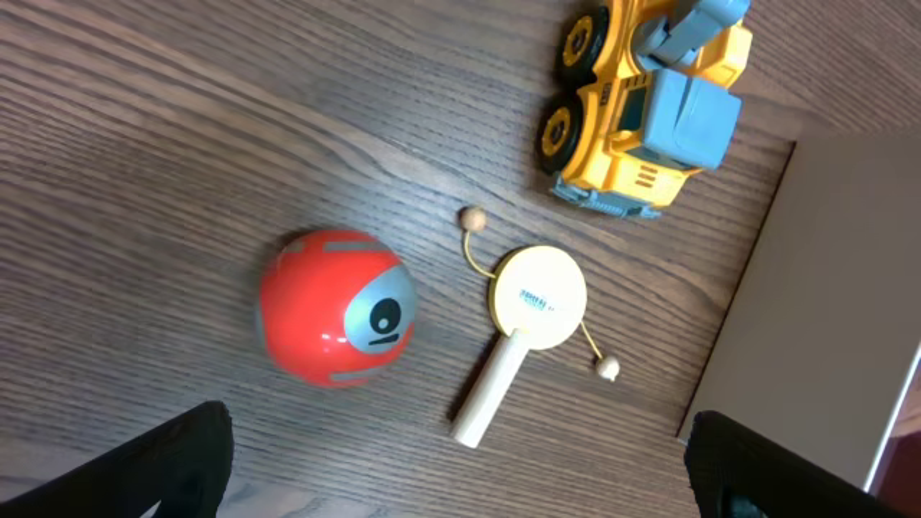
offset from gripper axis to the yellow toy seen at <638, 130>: 7 centimetres to the right, then 4 centimetres up
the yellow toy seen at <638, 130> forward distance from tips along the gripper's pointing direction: 11 centimetres
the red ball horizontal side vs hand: Left
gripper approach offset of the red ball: 6 centimetres
